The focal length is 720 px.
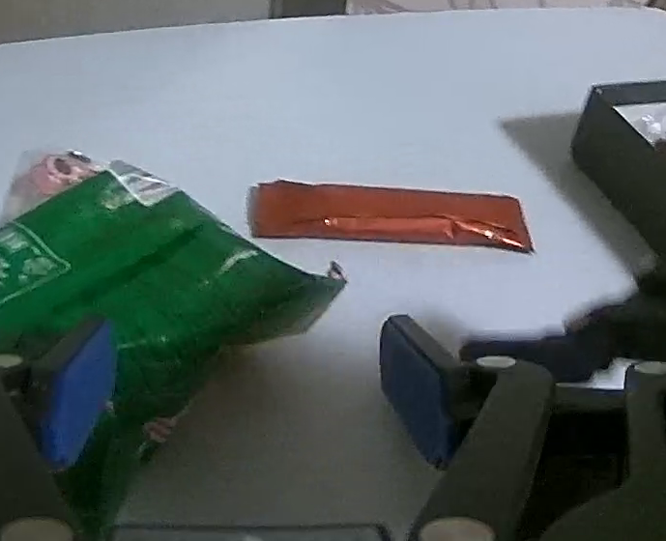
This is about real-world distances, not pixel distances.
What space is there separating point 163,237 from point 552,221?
0.197m

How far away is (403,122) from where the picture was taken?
366mm

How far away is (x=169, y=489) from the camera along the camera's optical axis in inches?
8.08

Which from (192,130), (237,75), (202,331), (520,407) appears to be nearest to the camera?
(520,407)

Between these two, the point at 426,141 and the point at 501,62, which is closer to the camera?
the point at 426,141

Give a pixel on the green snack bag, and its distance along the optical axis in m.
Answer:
(123,286), 0.186 m

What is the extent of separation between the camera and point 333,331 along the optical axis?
26.1cm

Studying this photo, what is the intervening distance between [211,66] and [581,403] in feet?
1.074

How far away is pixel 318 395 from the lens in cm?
24.0

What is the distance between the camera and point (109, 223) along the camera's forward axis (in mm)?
206

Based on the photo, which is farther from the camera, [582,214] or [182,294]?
[582,214]

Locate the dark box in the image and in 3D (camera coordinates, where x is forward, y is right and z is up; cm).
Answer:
(643, 171), at (32.1, 15.1, 4.3)

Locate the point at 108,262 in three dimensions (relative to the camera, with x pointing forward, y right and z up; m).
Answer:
(0.192, -0.062, 0.001)

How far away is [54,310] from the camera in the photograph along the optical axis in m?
0.173

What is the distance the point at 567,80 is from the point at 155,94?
258 mm

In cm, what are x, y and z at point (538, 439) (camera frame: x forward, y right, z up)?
(8.4, 2.5, -2.1)

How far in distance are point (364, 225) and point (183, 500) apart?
13.6 cm

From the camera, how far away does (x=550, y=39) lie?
0.473m

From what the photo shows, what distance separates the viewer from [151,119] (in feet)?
1.095
